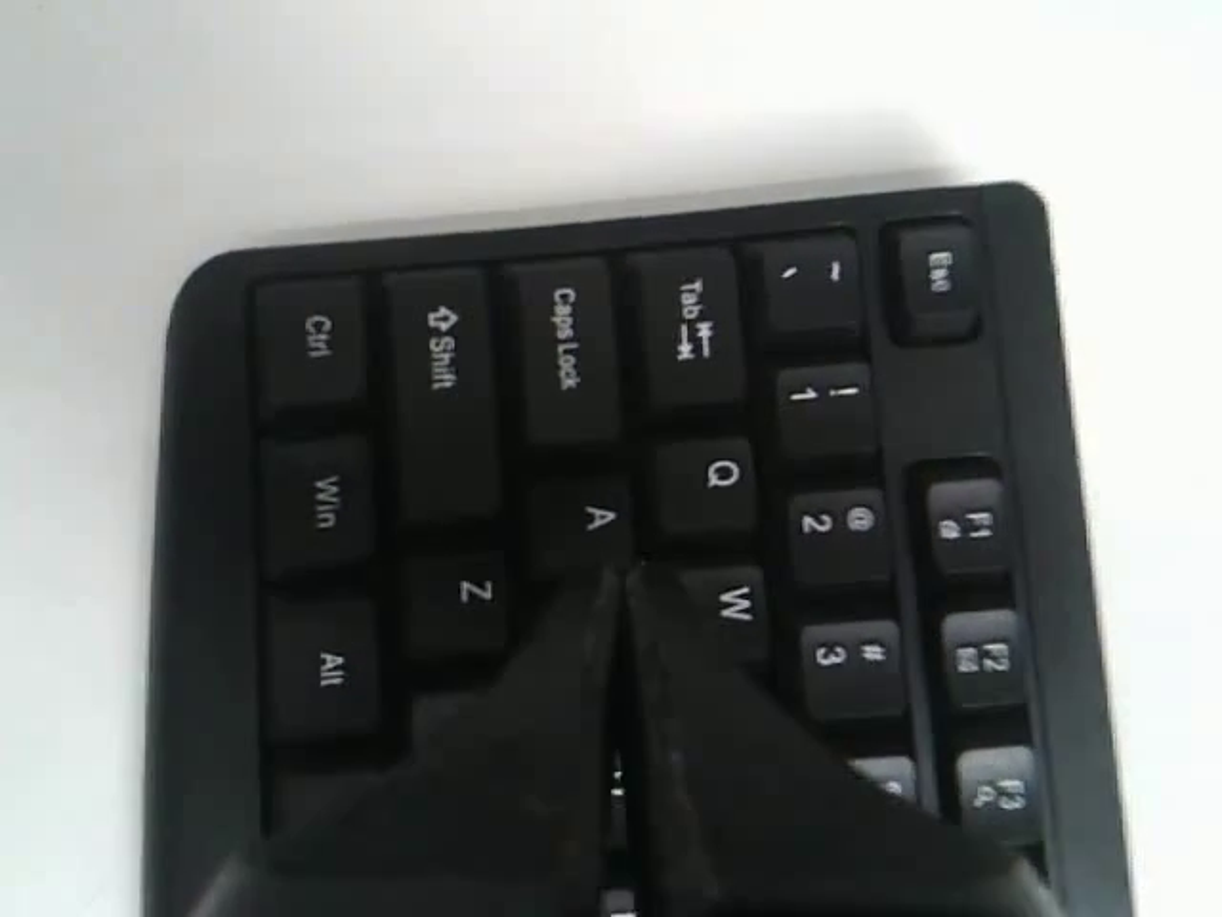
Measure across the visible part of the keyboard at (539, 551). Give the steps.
True size ≈ 13.9 cm
Endpoints: (156, 552), (1086, 550)
Apparent size = √((1086 − 156)² + (552 − 550)²) = 930 px
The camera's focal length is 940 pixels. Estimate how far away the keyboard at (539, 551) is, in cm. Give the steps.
Distance from the camera = focal length × true size ÷ apparent size = 940 × 13.9 ÷ 930 = 14.0 cm
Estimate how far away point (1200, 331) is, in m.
0.163
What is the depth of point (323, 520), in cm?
13.9
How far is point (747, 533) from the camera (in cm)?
13.9
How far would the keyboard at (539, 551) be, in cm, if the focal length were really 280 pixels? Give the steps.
Distance from the camera = focal length × true size ÷ apparent size = 280 × 13.9 ÷ 930 = 4.2 cm
